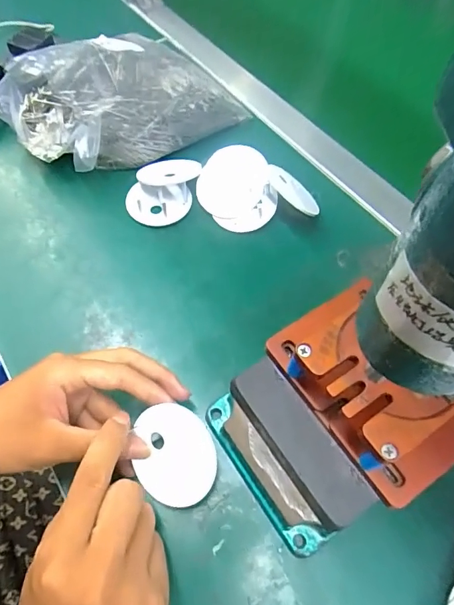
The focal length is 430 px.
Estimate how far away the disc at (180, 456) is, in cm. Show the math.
Edges: (175, 403), (175, 509)
Real span ~ 6.9 cm
Span in pixels = 509 - 403 = 106 px
Distance = focal length * real span / span in pixels = 430 * 6.9 / 106 = 28.0 cm
